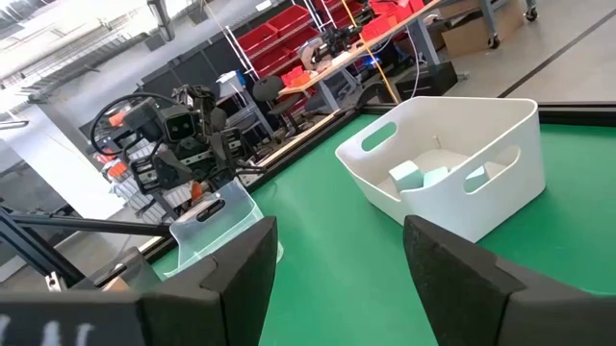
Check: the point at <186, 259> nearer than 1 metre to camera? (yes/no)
yes
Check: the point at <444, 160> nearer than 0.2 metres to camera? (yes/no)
no
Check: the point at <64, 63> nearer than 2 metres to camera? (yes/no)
no
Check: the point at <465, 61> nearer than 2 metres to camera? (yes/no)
no
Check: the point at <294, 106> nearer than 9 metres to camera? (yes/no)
yes
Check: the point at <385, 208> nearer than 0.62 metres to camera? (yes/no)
yes
